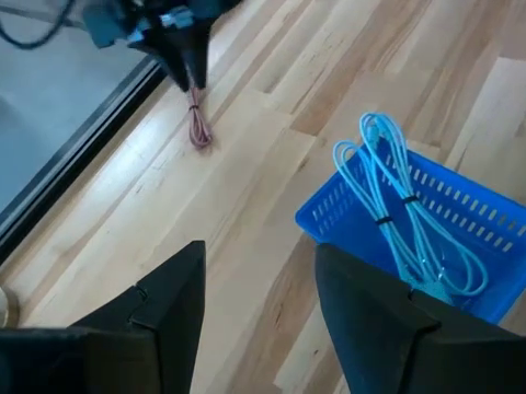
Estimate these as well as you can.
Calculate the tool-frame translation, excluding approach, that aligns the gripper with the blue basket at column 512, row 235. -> right 21.3 cm, down 6.4 cm
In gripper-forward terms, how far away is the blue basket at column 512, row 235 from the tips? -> about 15.3 cm
